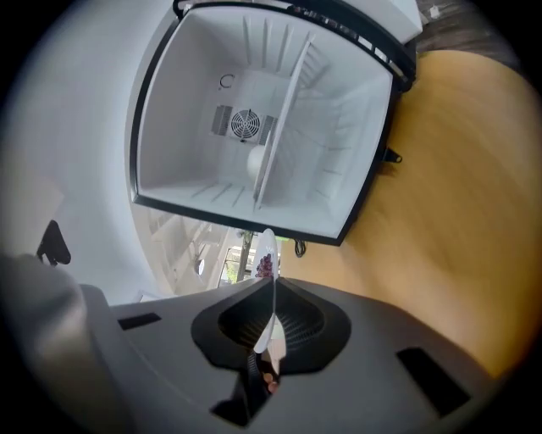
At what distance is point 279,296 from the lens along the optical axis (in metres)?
0.098

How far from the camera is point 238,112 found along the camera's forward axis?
0.298m

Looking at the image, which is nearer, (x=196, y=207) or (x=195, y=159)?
(x=196, y=207)

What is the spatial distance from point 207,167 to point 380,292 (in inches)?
20.58

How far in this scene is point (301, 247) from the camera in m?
0.486

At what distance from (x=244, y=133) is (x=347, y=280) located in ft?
1.511

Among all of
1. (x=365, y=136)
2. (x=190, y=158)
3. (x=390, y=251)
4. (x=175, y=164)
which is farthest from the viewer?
(x=190, y=158)

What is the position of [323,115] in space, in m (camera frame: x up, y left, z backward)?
(0.304, -0.148, -0.319)

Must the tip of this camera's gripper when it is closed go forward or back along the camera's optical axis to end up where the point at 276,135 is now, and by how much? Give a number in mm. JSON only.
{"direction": "forward", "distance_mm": 89}

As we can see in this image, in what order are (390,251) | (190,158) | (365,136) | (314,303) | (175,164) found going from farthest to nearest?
(190,158) > (175,164) > (365,136) > (390,251) > (314,303)

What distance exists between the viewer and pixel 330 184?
308mm

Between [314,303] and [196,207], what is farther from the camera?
[196,207]

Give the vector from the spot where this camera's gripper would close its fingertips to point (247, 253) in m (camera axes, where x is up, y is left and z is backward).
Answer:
(-0.329, 0.258, -1.128)

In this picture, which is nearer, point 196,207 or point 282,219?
point 196,207

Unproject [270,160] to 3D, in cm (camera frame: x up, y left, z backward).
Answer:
(9.6, 0.7, -21.3)

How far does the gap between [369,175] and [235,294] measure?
0.277 metres

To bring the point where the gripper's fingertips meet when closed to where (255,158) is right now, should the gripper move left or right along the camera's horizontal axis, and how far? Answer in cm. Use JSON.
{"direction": "left", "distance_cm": 3.4}

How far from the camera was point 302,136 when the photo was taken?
34.7cm

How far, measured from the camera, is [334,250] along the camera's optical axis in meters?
0.322

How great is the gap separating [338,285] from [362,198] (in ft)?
0.684

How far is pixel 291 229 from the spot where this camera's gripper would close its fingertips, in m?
0.140

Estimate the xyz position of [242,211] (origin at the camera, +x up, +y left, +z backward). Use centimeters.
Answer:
(0.7, 5.7, -22.5)

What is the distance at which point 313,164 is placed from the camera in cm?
38.3

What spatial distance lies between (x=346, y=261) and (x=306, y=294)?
25.1 centimetres

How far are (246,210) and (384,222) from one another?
0.261 meters

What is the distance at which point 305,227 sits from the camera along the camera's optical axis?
0.242 m

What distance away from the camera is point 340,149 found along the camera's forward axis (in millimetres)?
287
